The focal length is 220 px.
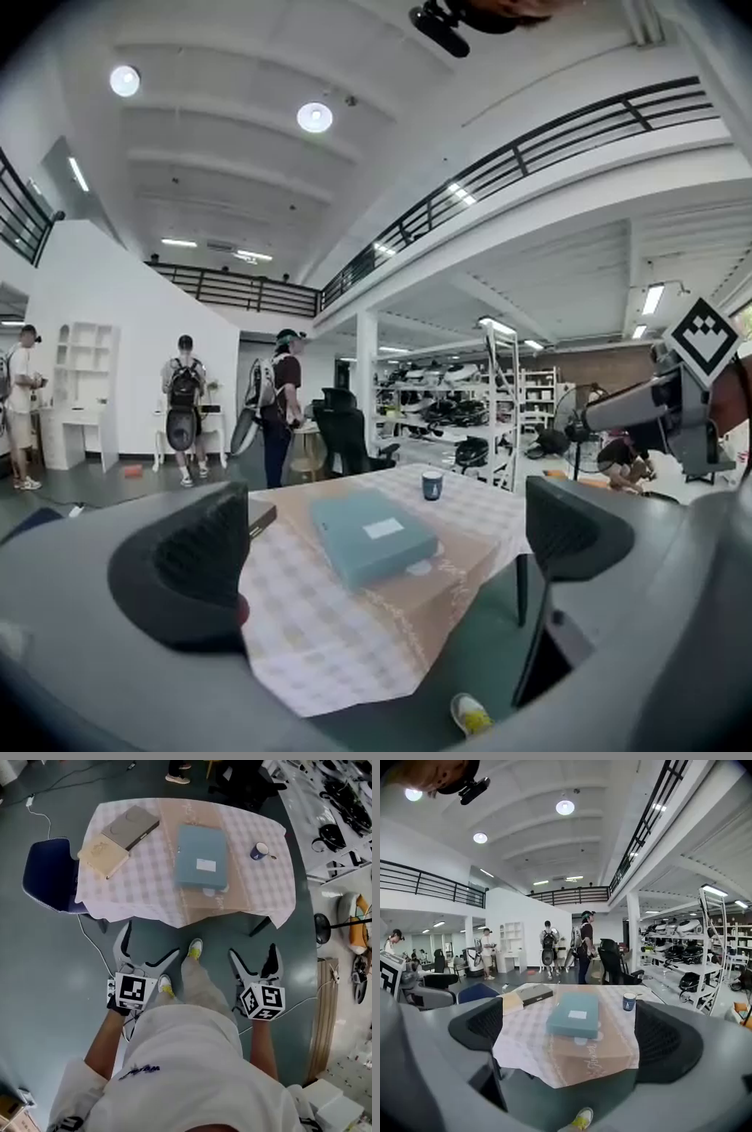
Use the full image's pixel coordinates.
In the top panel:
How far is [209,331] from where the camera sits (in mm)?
2921

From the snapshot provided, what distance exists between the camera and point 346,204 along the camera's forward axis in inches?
186.34

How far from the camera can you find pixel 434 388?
2258 mm

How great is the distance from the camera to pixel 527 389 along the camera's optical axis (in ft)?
18.842

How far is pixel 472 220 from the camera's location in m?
1.662

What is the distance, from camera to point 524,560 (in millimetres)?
583

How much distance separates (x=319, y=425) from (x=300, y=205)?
250.42 inches

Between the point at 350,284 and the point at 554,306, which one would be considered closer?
the point at 554,306

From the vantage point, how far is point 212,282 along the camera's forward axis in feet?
13.735

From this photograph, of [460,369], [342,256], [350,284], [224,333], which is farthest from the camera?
[342,256]

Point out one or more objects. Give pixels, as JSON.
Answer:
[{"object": "backpack", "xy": [186, 428]}]

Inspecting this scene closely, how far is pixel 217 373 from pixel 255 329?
1.945 m

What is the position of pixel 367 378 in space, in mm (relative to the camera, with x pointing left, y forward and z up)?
(124, 3326, -33)

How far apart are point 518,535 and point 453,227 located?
2.403 meters

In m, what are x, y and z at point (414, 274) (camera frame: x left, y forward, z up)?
(-0.446, 2.431, 1.208)

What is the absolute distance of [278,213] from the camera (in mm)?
5303

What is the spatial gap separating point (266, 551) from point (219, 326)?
11.652ft

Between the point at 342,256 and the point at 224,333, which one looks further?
the point at 342,256
